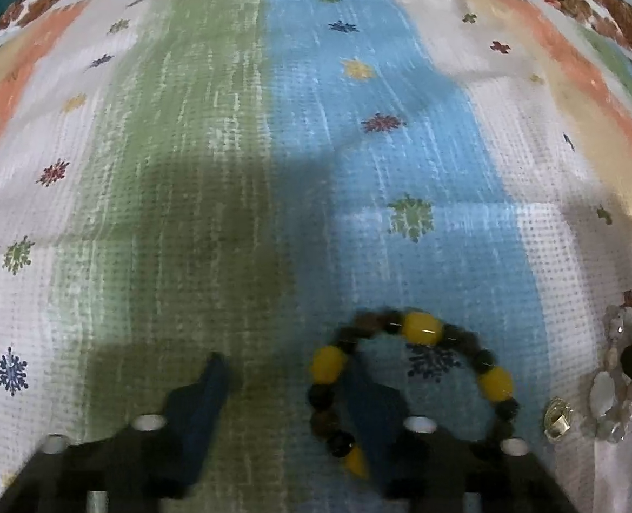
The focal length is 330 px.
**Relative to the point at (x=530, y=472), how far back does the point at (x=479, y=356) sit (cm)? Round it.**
6 centimeters

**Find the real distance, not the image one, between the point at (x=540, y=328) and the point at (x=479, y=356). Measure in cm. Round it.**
4 centimeters

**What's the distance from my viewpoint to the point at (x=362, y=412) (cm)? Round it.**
9 centimeters

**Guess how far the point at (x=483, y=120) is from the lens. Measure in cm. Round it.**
17 centimeters

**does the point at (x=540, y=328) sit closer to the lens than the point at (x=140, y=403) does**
No

